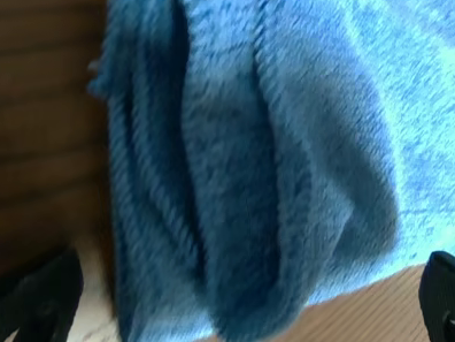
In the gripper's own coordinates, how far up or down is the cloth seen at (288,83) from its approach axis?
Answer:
Up: 4.5 cm.
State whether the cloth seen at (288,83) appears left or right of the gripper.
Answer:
Right.
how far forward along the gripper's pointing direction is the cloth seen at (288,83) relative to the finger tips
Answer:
1.0 cm.
